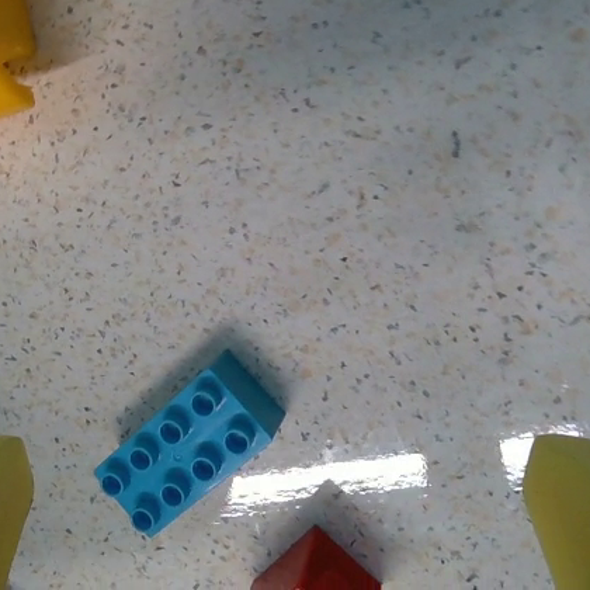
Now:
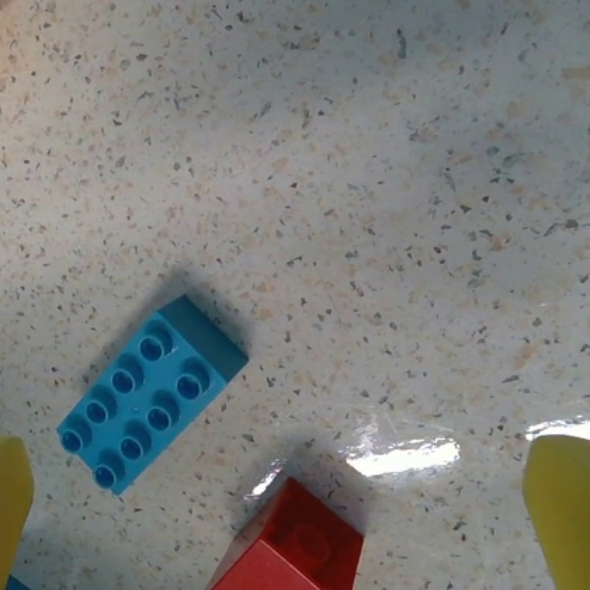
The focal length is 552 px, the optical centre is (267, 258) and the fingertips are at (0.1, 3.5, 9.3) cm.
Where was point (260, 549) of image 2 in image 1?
out of view
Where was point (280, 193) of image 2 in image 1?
[330, 265]
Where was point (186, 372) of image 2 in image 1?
[234, 428]
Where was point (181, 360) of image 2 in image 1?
[230, 416]
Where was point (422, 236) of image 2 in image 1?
[459, 316]
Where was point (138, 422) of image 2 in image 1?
[179, 470]
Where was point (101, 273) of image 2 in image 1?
[146, 322]
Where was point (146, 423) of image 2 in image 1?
[189, 472]
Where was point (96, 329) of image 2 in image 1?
[135, 374]
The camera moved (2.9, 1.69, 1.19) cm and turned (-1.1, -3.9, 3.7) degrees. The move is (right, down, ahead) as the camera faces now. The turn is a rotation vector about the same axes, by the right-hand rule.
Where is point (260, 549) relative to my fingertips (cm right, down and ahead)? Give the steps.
Match in image 1: out of view, so can't triangulate
Estimated depth ≈ 15.8 cm
Right of the camera = (x - centre x) * depth / focal length = (260 - 267) * 15.8 / 552 = -0.2 cm
Down from the camera = (y - centre y) * depth / focal length = (549 - 258) * 15.8 / 552 = 8.3 cm
Offset = (right, down, depth) - fingertips = (-0.2, 8.3, 15.8) - (0.1, 3.5, 9.3) = (-0.3, 4.8, 6.5) cm
Between the fingers? no
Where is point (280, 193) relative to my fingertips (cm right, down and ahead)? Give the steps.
Match in image 1: (330, 265)
Lens distortion: small
With the camera's turn undone = (330, 265) rotated by (1.1, 3.9, -3.7) degrees = (368, 249)
Disparity in x = 368 - 280 = 88 px
Pixels from centre = 368 - 267 = 101 px
Depth = (focal length * move right - pixels from centre * move ahead) / disparity = (552 * 2.9 - 101 * 1.19) / 88 = (1600.8 - 120.19) / 88 = 1480.61 / 88 = 16.8 cm
Right of the camera = (x - centre x) * depth / focal length = (280 - 267) * 16.8 / 552 = 0.4 cm
Down from the camera = (y - centre y) * depth / focal length = (193 - 258) * 16.8 / 552 = -2.0 cm
Offset = (right, down, depth) - fingertips = (0.4, -2.0, 16.8) - (0.1, 3.5, 9.3) = (0.3, -5.5, 7.5) cm
Between the fingers? no
